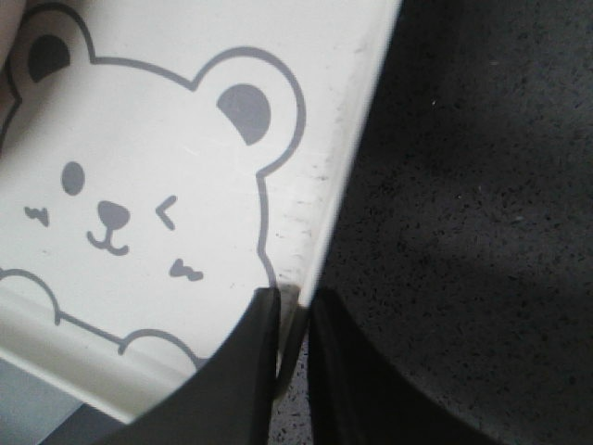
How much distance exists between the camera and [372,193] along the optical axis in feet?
0.669

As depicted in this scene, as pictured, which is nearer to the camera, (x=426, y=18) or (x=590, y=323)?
(x=590, y=323)

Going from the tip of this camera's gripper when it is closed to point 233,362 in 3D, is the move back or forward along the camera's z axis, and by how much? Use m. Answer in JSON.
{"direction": "back", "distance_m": 0.040}

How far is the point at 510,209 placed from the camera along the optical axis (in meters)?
0.188

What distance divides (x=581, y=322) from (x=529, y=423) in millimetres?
44

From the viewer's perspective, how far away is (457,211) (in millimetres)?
194

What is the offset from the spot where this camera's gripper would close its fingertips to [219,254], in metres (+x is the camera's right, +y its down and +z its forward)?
(-0.023, -0.016, 0.016)

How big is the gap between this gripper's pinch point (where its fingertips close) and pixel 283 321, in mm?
25

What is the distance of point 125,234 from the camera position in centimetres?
14.5

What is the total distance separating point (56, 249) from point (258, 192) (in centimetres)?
7.4

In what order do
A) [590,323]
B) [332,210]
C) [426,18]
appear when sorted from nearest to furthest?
[332,210], [590,323], [426,18]

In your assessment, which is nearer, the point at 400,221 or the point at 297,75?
the point at 297,75

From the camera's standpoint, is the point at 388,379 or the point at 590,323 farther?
the point at 590,323

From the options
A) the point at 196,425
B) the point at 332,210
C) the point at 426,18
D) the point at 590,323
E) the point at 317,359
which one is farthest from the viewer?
the point at 426,18

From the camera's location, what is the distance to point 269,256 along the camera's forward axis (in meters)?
0.132

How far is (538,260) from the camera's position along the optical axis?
0.184 meters

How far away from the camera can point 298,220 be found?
0.130m

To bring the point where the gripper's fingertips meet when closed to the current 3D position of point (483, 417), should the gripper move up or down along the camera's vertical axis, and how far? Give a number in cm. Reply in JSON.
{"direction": "down", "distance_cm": 5.4}

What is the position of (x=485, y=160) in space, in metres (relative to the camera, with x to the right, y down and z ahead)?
(0.079, -0.020, 0.193)

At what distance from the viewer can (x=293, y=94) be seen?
129 millimetres

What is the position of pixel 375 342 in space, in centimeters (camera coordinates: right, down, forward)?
(3.5, 5.9, 20.0)

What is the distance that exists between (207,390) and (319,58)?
9.1 centimetres

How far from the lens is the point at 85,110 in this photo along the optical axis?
0.147 metres

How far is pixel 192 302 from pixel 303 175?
51 millimetres

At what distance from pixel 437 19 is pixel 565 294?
12.6 centimetres

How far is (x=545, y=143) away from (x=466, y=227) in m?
0.046

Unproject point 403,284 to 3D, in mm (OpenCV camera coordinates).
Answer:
(46, 33, 198)
